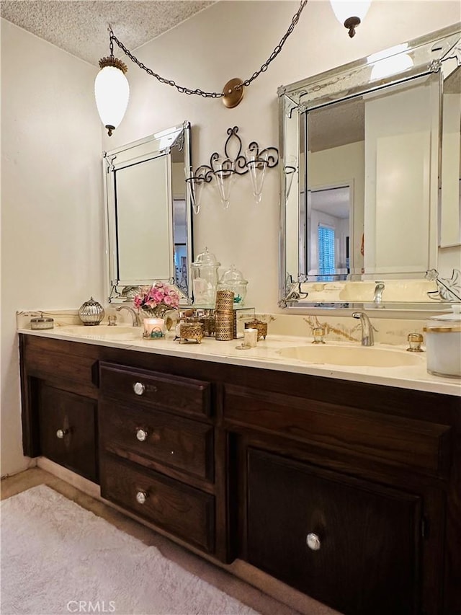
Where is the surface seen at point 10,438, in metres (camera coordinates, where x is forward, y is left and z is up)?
(2.00, 1.19, -0.71)

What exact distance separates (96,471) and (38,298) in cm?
103

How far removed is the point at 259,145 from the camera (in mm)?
1674

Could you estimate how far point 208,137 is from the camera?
1.86 metres

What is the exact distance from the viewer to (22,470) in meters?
2.04

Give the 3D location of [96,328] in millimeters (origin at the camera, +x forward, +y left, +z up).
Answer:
(2137, 774, -120)

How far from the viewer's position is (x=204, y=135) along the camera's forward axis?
6.14ft

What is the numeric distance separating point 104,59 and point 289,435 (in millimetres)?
1903

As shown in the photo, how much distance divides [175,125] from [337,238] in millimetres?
1130

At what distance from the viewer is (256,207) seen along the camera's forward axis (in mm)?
1693

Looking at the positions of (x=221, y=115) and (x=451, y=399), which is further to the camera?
(x=221, y=115)

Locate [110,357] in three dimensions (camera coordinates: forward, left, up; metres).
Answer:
(1.50, 0.48, -0.20)

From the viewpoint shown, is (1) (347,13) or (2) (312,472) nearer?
(2) (312,472)

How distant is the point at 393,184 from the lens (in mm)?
1338

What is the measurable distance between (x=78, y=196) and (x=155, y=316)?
1.10 m

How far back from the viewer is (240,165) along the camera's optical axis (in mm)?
1735

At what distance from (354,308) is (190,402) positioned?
0.72 metres

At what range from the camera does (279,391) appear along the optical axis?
104 centimetres

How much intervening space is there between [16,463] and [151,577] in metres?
1.18

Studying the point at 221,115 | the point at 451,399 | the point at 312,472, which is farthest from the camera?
the point at 221,115

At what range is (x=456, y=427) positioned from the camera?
30.7 inches

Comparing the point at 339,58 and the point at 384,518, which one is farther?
the point at 339,58

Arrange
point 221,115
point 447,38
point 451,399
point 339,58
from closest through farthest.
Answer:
point 451,399 → point 447,38 → point 339,58 → point 221,115
